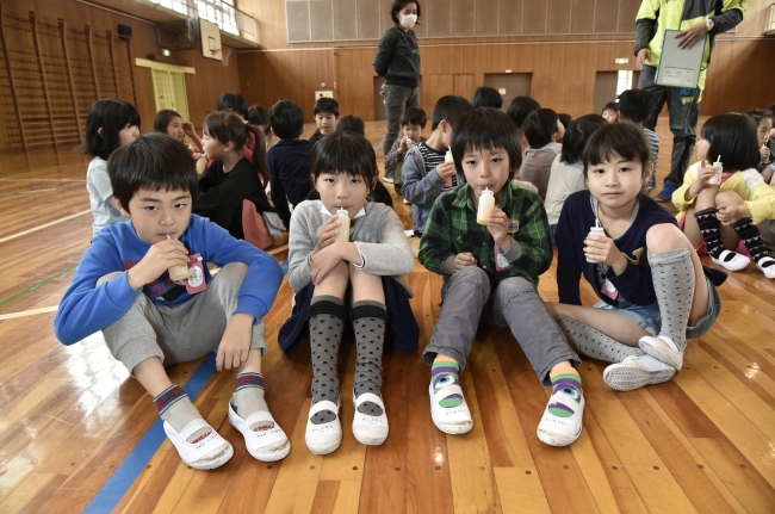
- Teleop here, how wide is the striped sock @ (250, 398) so I can set the jaws, in meters? Answer in JSON.
- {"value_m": 0.07}
- Please check if the clipboard @ (679, 62)'s width goes beyond 0.3 m. Answer in JSON.
- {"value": false}
- How long is the white indoor shoe @ (637, 372) from one end to the other, in meters? Answer in JSON.
- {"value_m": 0.18}
- Distance of the clipboard @ (679, 62) relative to the white indoor shoe @ (637, 372), in meters? Answer in JSON.
- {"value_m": 2.57}
- width of the white indoor shoe @ (637, 372), in meters? Answer in JSON.
- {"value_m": 0.08}
- depth check: the clipboard @ (679, 62) vs the white indoor shoe @ (637, 372), which is farther
Answer in JSON.
- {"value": "clipboard"}
